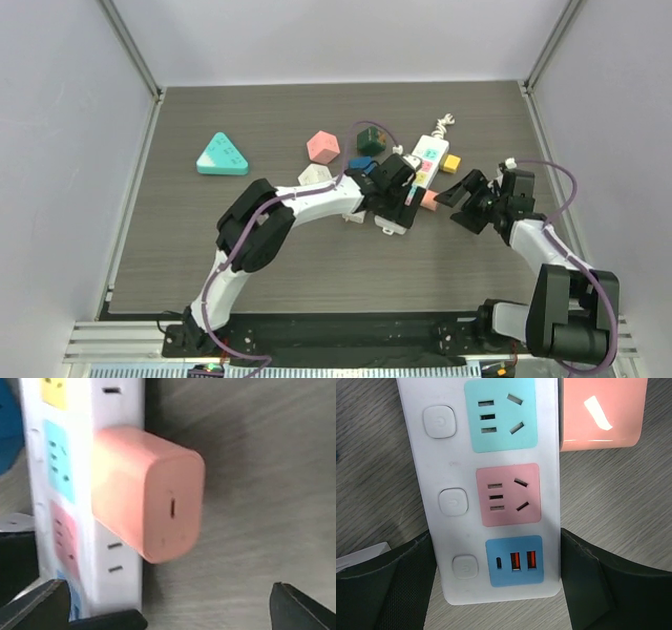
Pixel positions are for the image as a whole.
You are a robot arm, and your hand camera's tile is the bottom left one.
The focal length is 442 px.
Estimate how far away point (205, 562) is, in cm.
21.6
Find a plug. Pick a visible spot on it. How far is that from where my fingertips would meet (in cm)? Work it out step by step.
Where the fingertips would meet: at (167, 589), depth ≈ 14.9 cm
Plug: at (148, 492), depth ≈ 15.5 cm
Ahead = object depth - fingertip depth = 15.5 - 14.9 = 0.6 cm
Right of the fingertips ≈ -0.7 cm
Down from the fingertips ≈ -3.3 cm
Straight-line distance = √(ahead² + right² + down²) = √(0.6² + (-0.7)² + (-3.3)²) = 3.4 cm
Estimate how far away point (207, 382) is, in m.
0.18
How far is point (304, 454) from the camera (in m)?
0.16
